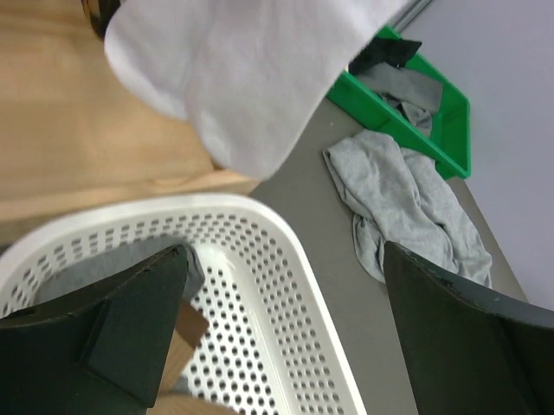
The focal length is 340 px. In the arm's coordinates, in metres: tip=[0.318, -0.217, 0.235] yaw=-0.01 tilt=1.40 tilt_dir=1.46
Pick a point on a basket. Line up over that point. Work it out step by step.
Basket: at (270, 358)
Spot straight below the gripper: (168, 325)
Error right in the picture ~ 0.107 m
Error up in the picture ~ -0.023 m
Picture right, in the arm's axes = (cos(yaw), sin(yaw)) = (cos(-0.01), sin(-0.01)) = (1.000, -0.010)
Picture up, in the arm's axes = (-sin(yaw), cos(yaw)) = (0.010, 1.000)
Move = error right * picture right + error up * picture up = 0.107 * (1.000, -0.010) + (-0.023) * (0.010, 1.000) = (0.107, -0.024) m
New position = tip + move = (0.318, -0.217) + (0.107, -0.024) = (0.425, -0.241) m
Length of the move = sqrt(0.107**2 + (-0.024)**2) = 0.110 m
Lined up before moving (within 0.02 m)? 0.110 >= 0.02, so no
